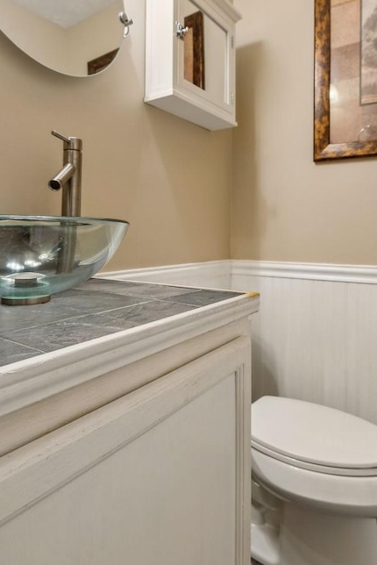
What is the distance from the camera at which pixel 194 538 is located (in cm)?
59

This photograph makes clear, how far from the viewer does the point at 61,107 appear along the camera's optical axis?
0.89 m

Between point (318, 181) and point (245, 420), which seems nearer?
point (245, 420)

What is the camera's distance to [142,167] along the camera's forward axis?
1.15 meters

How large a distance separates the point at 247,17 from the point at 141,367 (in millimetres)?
1661

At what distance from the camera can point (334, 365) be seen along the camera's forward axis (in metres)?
1.46

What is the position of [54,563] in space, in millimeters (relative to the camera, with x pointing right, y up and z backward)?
(-121, -251, -389)

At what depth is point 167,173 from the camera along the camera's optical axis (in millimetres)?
1263

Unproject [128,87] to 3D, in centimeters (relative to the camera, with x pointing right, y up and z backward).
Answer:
(-18, 58, -106)

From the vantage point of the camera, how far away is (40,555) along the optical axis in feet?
1.23

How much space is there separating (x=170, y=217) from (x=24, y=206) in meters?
0.55

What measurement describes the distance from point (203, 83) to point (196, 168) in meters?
0.31

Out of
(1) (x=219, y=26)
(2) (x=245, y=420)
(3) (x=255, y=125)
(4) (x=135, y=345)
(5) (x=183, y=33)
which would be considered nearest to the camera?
(4) (x=135, y=345)

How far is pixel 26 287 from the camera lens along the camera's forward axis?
0.57m

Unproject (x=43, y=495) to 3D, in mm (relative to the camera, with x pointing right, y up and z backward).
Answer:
(-127, -183, -366)

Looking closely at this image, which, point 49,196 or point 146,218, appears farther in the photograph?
point 146,218

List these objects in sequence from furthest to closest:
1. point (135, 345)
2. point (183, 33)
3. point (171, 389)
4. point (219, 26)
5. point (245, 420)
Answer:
1. point (219, 26)
2. point (183, 33)
3. point (245, 420)
4. point (171, 389)
5. point (135, 345)

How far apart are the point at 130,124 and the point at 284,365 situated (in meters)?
1.09

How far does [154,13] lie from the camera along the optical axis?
3.48 feet

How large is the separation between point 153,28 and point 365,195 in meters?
0.93

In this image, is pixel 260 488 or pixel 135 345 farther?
pixel 260 488

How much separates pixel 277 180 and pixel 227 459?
3.82 ft

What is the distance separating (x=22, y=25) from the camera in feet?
2.52
